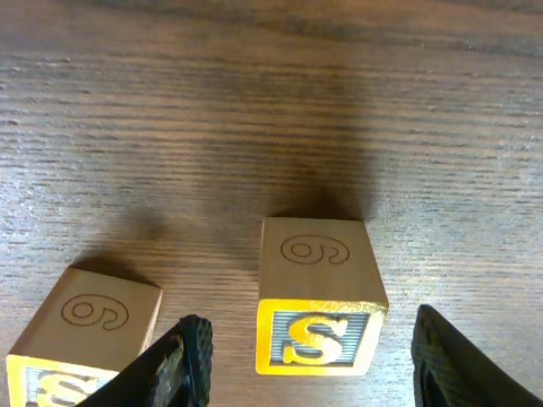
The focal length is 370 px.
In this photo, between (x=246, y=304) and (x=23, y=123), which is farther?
(x=246, y=304)

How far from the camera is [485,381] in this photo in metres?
0.062

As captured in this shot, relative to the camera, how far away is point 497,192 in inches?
3.94

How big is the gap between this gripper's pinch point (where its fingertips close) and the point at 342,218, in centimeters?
3.5

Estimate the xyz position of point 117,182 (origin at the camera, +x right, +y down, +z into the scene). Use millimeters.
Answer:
(-42, -6, 103)

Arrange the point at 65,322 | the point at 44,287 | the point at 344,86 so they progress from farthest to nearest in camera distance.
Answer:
the point at 44,287 > the point at 65,322 > the point at 344,86

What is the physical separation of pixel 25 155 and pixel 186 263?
52mm

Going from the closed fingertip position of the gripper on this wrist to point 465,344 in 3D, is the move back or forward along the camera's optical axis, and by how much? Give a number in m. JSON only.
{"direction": "back", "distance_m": 0.022}

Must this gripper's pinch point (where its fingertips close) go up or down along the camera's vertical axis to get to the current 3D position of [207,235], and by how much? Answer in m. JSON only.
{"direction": "up", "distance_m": 0.024}

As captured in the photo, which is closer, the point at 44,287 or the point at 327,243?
the point at 327,243

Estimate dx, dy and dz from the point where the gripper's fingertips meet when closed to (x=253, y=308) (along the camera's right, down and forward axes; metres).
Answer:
(-0.012, 0.003, 0.034)

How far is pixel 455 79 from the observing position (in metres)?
0.084

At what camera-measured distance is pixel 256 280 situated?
122 mm

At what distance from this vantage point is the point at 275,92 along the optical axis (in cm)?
8.7

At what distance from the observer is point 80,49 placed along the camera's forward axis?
8.4 cm

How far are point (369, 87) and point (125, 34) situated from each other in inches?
2.20

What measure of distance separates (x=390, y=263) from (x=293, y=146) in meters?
0.052

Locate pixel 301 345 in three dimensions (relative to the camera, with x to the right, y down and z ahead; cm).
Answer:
(0.8, 3.8, 9.7)

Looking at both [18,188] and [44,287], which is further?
[44,287]

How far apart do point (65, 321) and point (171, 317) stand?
1.41 inches

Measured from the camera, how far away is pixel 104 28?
81 mm

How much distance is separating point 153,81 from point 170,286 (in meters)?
0.067

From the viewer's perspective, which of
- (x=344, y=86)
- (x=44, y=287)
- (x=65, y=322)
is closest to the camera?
(x=344, y=86)

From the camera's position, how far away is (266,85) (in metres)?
0.087

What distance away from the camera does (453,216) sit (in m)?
0.105

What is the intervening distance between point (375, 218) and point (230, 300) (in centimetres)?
5.7

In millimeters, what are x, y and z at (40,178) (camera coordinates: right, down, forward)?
(-62, -7, 103)
